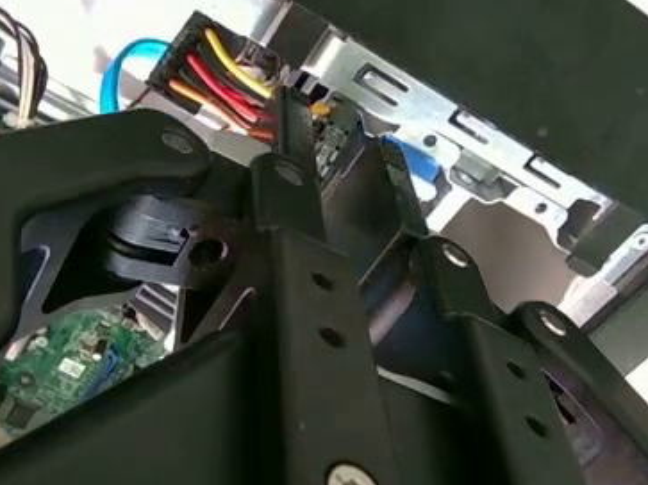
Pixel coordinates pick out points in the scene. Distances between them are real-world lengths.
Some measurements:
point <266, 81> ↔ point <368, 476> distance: 125mm
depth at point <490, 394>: 90mm
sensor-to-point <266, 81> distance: 175mm
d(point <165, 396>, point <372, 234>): 76mm
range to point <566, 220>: 186mm
